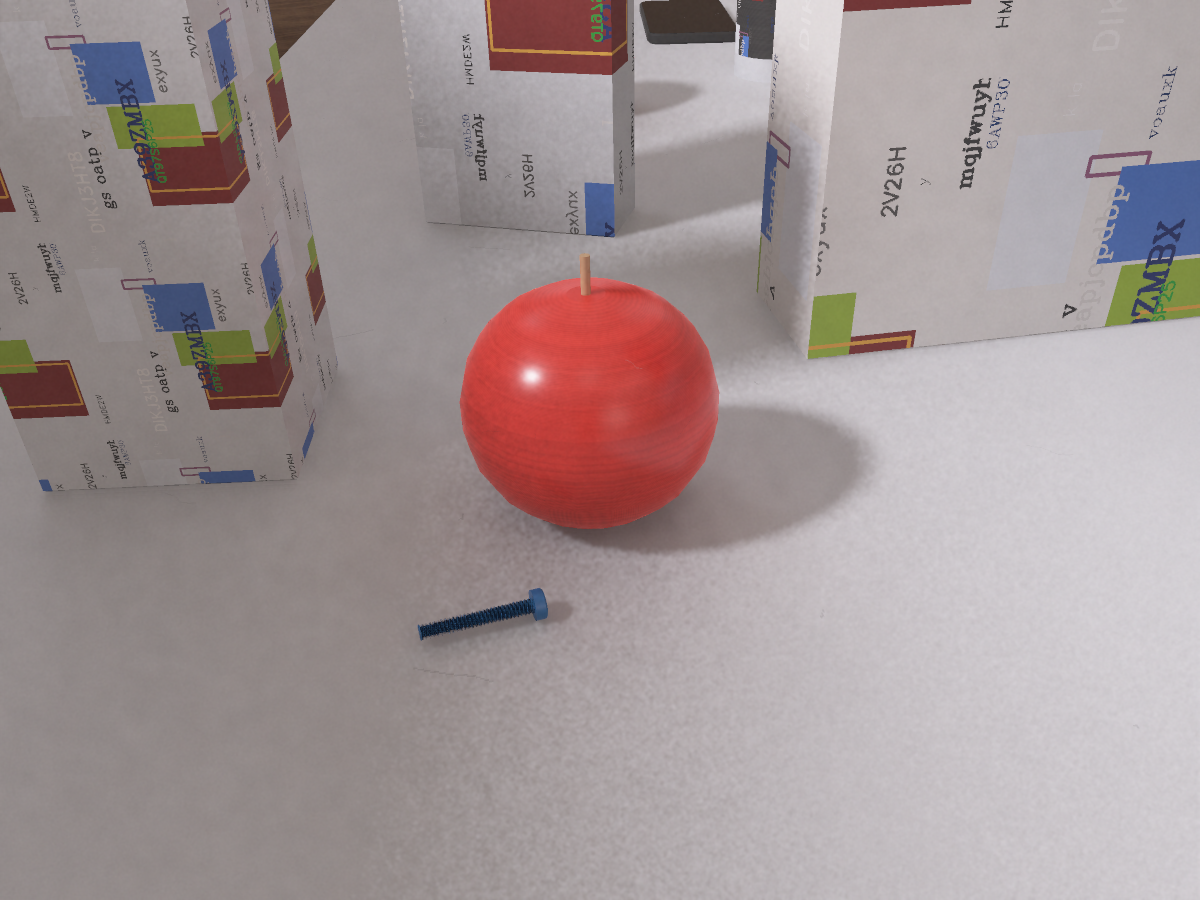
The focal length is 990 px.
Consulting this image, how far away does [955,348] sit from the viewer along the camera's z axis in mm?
352

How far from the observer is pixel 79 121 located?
0.768 ft

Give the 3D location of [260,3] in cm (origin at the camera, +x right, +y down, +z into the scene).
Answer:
(-9.5, -12.5, 27.8)

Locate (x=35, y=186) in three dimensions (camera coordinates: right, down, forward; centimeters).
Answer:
(-13.8, -6.4, 24.2)

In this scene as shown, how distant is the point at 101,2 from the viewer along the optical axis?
22.0 cm

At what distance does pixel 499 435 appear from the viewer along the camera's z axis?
240mm

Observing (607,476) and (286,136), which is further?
(286,136)

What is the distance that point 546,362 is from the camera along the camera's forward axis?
234 mm

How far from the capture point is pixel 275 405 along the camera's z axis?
27.9 centimetres

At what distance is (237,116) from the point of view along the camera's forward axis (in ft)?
0.83

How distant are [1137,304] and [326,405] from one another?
0.29 m

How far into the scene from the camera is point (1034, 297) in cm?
35.0

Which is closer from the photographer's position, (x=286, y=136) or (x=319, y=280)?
(x=286, y=136)

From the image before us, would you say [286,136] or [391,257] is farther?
[391,257]

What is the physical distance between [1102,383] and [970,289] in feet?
0.17

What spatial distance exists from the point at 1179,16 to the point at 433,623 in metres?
0.29

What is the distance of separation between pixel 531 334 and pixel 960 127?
16.5cm
